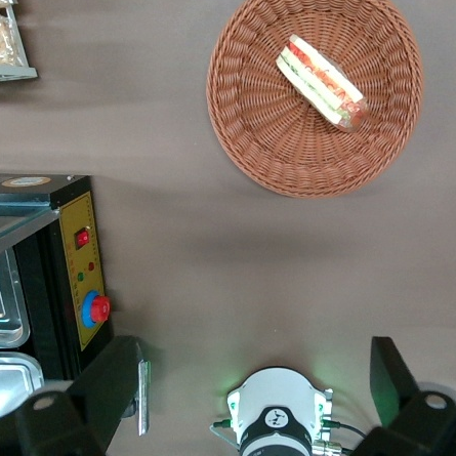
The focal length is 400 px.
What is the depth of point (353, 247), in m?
0.67
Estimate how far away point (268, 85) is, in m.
0.57
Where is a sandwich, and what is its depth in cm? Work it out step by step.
Location: (322, 81)
Endpoints: (306, 99), (336, 68)
Apparent size = sqrt((336 - 306)**2 + (99 - 68)**2) = 43 px
Actual size ~ 5.2 cm
Depth = focal length * actual size / apparent size = 400 * 5.2 / 43 = 48.4 cm
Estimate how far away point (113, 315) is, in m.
0.71
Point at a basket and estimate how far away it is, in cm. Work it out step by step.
Location: (262, 137)
Endpoints: (206, 85), (422, 85)
Apparent size = 422 - 206 = 216 px
Actual size ~ 29.0 cm
Depth = focal length * actual size / apparent size = 400 * 29.0 / 216 = 53.7 cm
